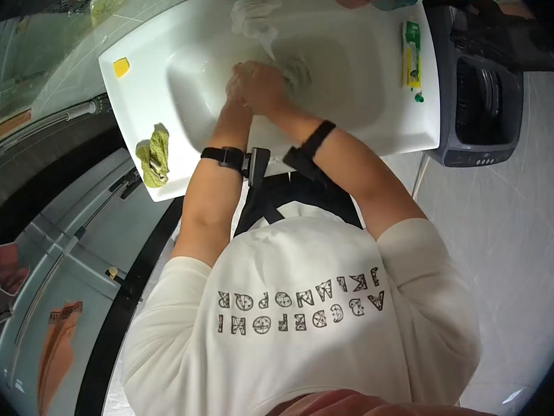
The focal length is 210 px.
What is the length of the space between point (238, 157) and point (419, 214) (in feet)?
0.992

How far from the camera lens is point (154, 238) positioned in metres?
0.872

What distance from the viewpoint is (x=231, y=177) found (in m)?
0.346

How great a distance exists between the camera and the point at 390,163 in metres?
1.390

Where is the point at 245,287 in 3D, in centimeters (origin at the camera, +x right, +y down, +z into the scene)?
(-3.5, 9.1, 23.0)

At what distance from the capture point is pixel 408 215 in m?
0.252

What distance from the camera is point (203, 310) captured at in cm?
19.2

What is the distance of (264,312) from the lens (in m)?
0.208

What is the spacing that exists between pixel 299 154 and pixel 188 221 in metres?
0.229

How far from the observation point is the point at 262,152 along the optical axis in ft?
1.203

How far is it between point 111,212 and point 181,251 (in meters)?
0.970

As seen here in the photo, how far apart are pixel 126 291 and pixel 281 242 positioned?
670 millimetres

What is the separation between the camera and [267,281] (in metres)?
0.236

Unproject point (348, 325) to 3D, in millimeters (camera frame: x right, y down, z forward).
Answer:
(70, 114, 177)

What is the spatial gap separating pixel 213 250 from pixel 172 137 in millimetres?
341

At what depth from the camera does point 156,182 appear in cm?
47.6

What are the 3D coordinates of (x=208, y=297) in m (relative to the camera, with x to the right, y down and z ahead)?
(-0.073, 0.096, 0.207)
